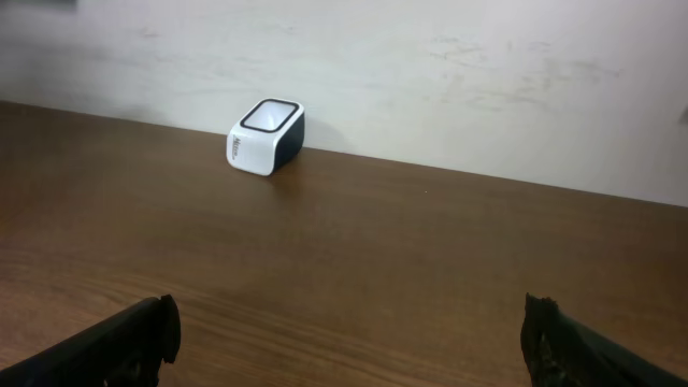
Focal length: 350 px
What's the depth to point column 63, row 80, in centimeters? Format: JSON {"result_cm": 73.6}
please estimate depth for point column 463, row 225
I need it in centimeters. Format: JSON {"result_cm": 46.1}
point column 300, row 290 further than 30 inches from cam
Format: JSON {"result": false}
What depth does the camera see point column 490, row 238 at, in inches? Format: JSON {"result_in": 17.3}
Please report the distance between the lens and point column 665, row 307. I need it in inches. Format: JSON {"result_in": 13.8}
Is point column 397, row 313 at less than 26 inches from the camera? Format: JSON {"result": true}
